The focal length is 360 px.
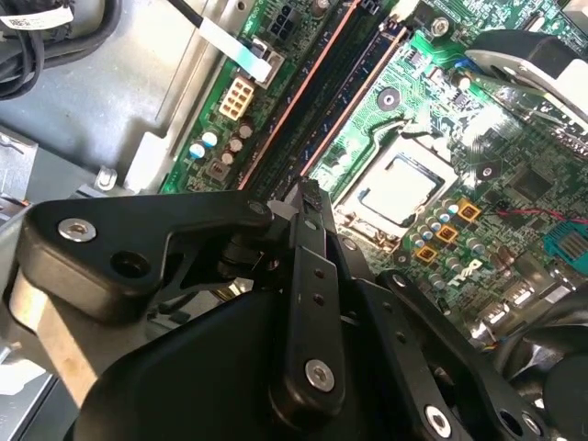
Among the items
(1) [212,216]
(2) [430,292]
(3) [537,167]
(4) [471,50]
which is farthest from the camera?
(2) [430,292]

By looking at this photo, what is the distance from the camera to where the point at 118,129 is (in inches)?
8.40

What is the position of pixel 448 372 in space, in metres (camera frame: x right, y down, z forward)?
(0.041, 0.040, 0.094)

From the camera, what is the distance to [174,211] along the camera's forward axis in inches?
3.53

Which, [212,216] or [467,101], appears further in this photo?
[467,101]

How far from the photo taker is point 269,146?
0.183 metres

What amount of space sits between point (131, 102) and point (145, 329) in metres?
0.173

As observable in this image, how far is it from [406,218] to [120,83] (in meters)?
0.183

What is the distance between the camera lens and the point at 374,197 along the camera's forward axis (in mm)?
215

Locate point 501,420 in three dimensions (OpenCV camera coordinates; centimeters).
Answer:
(4.4, 4.2, 7.5)

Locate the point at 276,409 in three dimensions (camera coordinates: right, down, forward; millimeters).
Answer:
(-3, 32, 60)

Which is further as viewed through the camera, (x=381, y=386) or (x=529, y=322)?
(x=529, y=322)

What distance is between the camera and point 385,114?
7.61 inches

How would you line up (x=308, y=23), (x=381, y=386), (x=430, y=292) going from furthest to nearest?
(x=430, y=292) → (x=308, y=23) → (x=381, y=386)

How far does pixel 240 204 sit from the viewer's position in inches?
4.31

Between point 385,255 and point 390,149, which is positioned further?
point 385,255

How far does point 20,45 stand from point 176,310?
0.191 meters

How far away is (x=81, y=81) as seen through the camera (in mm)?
200

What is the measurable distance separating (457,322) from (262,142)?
0.670 ft

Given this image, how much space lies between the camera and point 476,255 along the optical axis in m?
0.243

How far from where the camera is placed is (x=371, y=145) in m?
0.202

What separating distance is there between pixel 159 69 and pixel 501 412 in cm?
20.8

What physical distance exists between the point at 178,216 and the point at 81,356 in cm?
3.8
